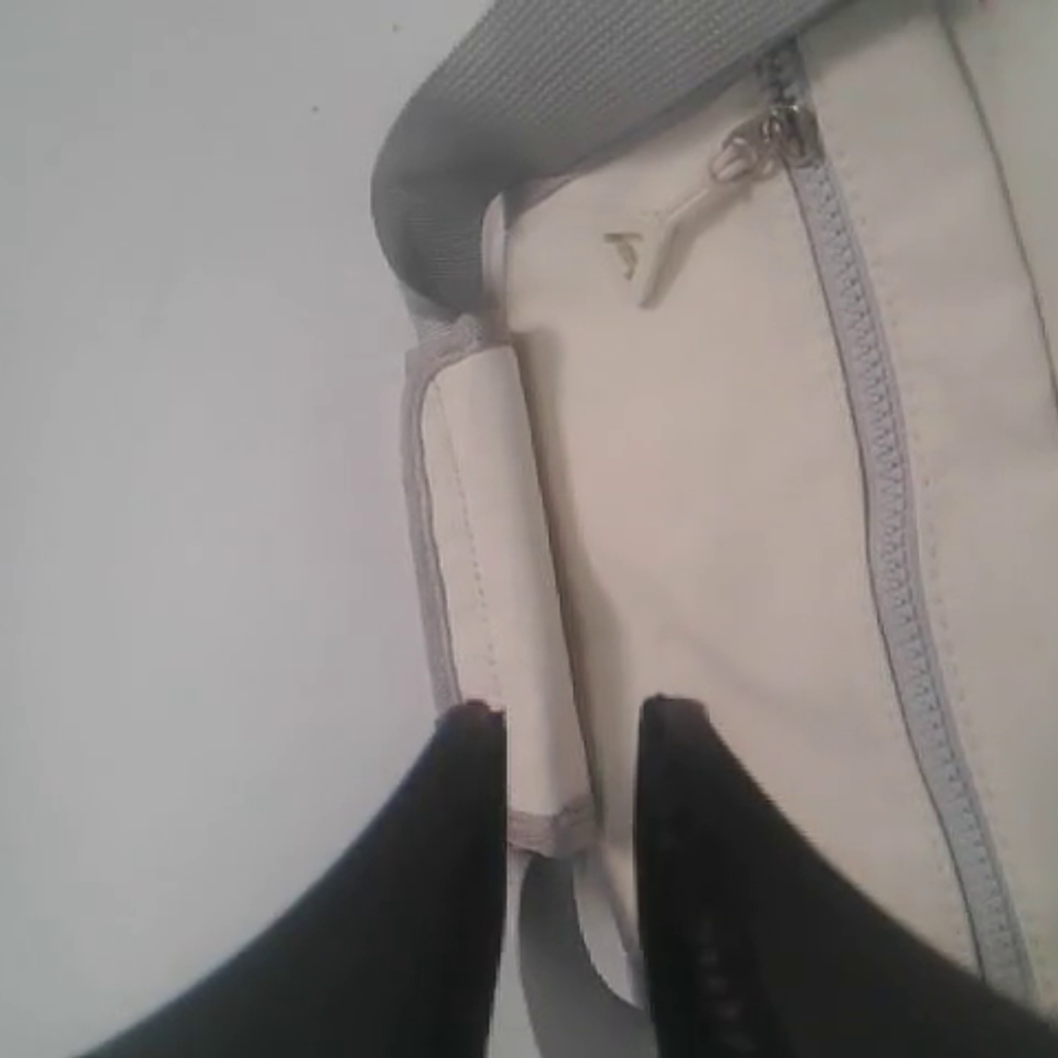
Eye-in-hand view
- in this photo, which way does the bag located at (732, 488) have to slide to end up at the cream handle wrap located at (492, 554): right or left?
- left
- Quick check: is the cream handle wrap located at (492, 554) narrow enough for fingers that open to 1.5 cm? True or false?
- false
